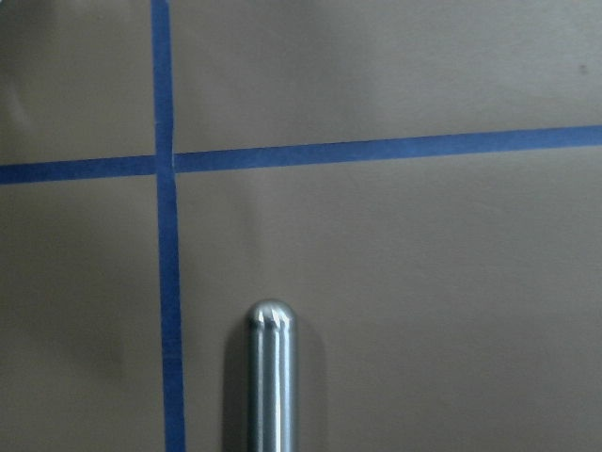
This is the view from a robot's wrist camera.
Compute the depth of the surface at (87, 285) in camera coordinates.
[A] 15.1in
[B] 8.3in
[B]

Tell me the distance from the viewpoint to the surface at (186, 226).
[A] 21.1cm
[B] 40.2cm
[A]

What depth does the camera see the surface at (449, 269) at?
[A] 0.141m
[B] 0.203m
[B]

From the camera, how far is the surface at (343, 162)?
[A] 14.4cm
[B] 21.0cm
[B]

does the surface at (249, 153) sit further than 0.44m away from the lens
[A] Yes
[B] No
[B]

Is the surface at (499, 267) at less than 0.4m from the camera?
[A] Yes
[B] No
[A]

